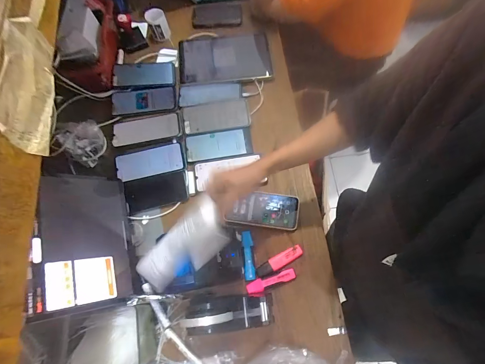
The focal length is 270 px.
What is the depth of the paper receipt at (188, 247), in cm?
45.6
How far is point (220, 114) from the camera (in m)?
0.665
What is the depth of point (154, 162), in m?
0.631
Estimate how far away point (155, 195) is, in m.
0.615
